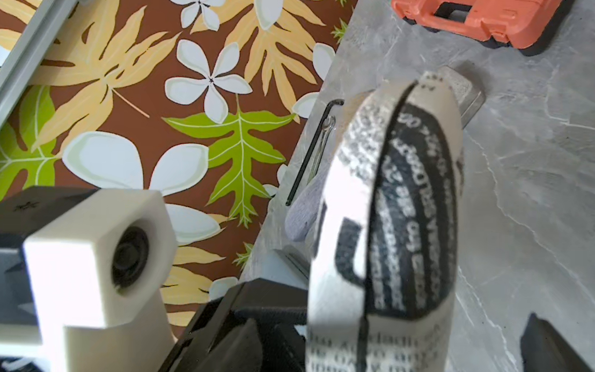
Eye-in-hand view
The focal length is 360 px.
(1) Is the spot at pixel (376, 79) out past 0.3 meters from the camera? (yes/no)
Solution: yes
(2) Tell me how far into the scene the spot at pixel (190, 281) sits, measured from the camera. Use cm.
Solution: 76.4 centimeters
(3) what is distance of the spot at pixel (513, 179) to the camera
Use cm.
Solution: 34.3 centimeters
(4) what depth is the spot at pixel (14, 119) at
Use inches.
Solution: 23.3 inches
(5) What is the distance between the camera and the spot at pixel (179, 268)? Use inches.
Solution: 29.5 inches
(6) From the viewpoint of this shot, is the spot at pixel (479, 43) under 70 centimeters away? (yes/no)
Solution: yes
